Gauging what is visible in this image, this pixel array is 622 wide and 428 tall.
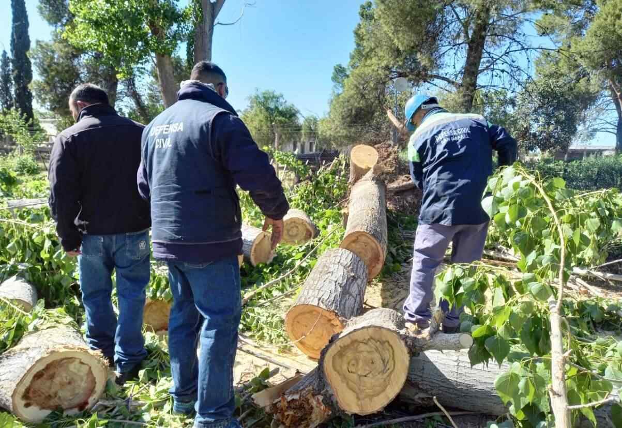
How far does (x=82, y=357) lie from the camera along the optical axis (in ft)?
7.53

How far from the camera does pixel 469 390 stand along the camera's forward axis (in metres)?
2.28

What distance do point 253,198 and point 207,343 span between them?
0.74 meters

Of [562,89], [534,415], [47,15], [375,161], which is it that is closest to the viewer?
[534,415]

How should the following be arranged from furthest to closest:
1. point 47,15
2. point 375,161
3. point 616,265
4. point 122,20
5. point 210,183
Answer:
point 47,15, point 122,20, point 375,161, point 616,265, point 210,183

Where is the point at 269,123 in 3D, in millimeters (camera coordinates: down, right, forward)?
(-7247, -3313, 33688)

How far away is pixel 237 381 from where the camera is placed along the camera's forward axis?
9.10ft

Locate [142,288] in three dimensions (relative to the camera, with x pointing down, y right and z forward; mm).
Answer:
(484, -1099, 2752)

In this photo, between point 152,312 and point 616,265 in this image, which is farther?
point 616,265

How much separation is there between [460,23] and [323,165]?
6496 millimetres

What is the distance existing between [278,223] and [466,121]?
172 cm

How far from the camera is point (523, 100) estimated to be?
12.8 meters

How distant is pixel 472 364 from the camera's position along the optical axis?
1517mm

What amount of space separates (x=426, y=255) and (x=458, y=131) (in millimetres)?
937

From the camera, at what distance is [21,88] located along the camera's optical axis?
3025cm

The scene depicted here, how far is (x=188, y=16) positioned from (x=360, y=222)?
9.59 metres

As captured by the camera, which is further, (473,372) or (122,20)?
(122,20)

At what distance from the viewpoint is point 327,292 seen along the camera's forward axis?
2986 millimetres

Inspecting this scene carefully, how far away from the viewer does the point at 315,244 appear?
517 cm

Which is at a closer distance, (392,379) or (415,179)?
(392,379)

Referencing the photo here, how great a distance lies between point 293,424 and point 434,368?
2.71 feet

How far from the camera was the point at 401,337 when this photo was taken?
7.30ft

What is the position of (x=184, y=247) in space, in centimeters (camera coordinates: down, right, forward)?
(16, -60, 200)
